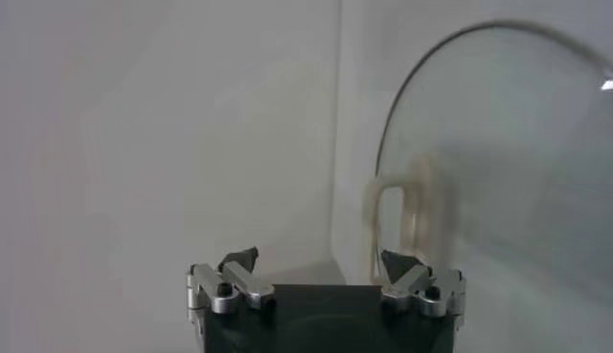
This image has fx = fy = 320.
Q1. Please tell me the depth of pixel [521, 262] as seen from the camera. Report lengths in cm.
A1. 18.1 cm.

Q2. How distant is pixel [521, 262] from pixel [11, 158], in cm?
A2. 68.9 cm.

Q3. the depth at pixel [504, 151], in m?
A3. 0.189 m.

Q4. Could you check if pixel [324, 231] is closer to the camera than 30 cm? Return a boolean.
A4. False

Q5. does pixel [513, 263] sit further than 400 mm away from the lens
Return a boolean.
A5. False

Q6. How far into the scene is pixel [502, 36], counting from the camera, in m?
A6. 0.187 m.

